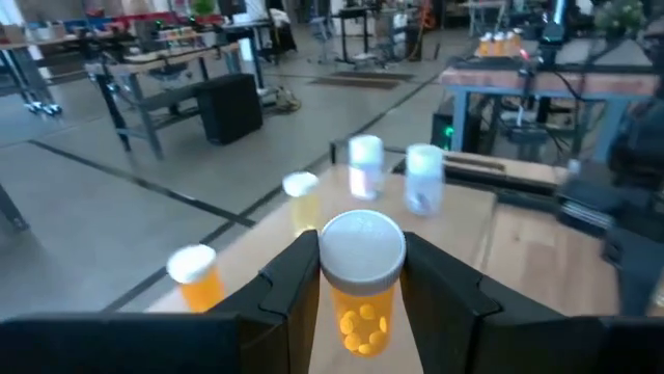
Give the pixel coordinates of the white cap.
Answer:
[361,249]

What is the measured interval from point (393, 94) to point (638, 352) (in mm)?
4445

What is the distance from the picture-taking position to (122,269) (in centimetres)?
179.5

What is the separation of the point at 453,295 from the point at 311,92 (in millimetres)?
4815

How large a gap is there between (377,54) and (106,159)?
4.11 meters

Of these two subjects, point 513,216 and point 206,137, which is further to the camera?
point 206,137

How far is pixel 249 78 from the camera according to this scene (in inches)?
130.51

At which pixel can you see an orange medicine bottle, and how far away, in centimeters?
[361,286], 9.5 centimeters

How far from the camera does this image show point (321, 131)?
3.35 meters

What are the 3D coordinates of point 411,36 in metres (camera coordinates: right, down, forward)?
(1.271, -2.512, 5.503)

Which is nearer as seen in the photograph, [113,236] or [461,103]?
[461,103]

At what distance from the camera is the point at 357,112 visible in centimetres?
372.3

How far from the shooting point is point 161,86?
11.891 feet

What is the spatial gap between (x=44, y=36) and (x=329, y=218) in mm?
5704

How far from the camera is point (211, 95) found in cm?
301.3

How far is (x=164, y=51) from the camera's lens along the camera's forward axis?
3147 mm

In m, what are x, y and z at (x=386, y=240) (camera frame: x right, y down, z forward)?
(0.016, 0.015, 0.102)

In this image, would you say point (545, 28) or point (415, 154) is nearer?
point (415, 154)

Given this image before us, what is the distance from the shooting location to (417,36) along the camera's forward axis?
547.4cm
